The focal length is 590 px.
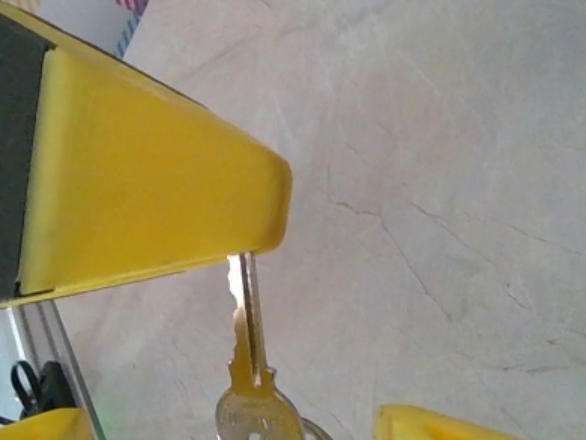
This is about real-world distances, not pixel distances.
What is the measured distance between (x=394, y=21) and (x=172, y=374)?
239 mm

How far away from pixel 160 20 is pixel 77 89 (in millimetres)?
465

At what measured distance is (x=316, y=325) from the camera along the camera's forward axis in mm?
287

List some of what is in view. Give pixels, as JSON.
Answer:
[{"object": "small silver key", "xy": [245, 364]}]

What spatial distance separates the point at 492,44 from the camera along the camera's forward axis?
25.7 centimetres

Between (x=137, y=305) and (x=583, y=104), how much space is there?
301mm

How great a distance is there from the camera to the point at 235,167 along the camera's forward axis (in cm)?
8.7

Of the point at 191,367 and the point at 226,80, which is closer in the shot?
the point at 191,367

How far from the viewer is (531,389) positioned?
0.691 ft

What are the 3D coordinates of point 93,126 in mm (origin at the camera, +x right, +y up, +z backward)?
(-27, 13, -78)

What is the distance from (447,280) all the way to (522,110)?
0.072m

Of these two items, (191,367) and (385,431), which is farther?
(191,367)

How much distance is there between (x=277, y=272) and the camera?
1.036ft

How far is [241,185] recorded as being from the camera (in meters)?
0.088

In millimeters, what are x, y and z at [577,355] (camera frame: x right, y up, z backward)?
(92, -44, -203)

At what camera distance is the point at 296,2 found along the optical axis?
0.365 meters

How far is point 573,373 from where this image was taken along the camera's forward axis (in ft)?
0.665

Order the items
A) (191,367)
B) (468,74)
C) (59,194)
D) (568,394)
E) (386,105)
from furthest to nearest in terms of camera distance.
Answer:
(191,367) → (386,105) → (468,74) → (568,394) → (59,194)
